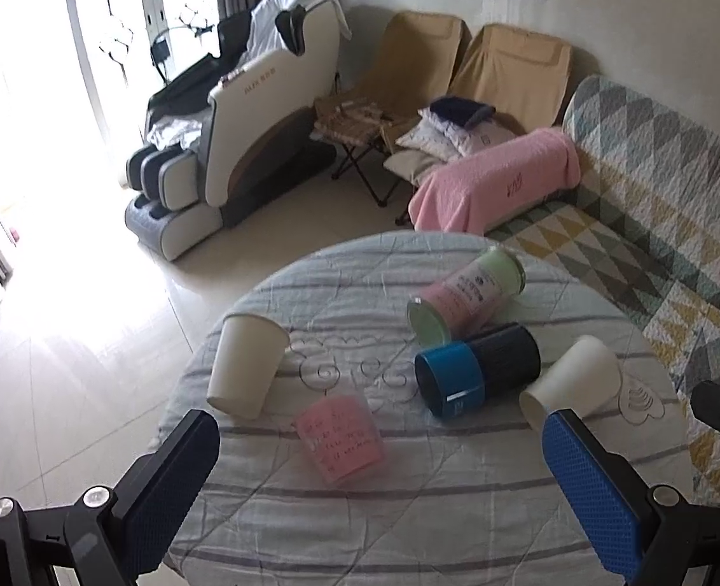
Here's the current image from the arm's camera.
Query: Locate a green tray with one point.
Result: I can't see the green tray here.
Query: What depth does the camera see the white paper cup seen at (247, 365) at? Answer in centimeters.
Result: 34.8cm.
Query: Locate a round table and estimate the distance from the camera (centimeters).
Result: (387, 581), 24.8cm
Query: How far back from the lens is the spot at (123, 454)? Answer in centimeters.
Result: 105.0cm.
